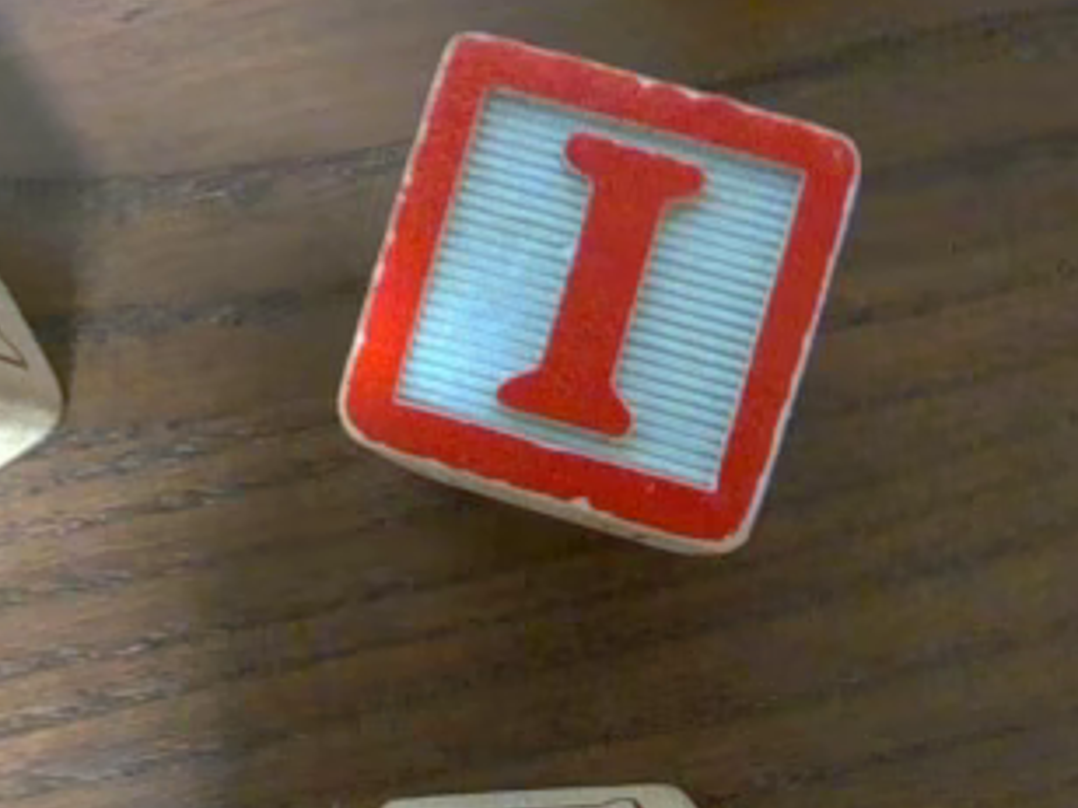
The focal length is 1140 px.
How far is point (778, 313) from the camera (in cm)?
7.8
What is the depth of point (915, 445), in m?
0.106
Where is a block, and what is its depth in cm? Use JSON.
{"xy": [621, 211], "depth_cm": 7.8}
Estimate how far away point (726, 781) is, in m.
0.107
